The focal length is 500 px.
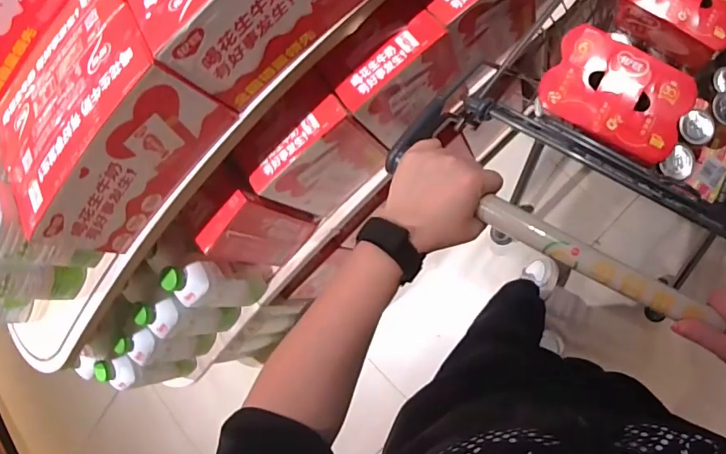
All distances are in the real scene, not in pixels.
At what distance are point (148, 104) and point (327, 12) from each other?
23.7 centimetres

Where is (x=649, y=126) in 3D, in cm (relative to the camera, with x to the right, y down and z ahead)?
(36.4, -12.8, 55.6)

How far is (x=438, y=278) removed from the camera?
57.87 inches

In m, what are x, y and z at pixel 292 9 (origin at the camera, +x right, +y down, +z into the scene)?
(-0.093, -0.234, 0.525)

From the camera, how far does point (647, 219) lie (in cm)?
129.8

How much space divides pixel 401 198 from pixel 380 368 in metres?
1.159

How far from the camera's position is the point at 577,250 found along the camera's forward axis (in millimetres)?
408

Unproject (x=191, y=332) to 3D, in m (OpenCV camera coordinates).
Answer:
(-0.356, 0.211, 0.950)

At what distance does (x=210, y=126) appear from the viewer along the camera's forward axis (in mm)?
605

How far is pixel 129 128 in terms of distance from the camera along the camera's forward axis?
501 mm

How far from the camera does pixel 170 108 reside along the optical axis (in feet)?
1.714

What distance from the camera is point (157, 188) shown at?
614 millimetres

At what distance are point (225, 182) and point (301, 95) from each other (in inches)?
7.15

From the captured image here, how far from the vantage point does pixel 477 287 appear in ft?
4.707

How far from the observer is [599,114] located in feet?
1.901
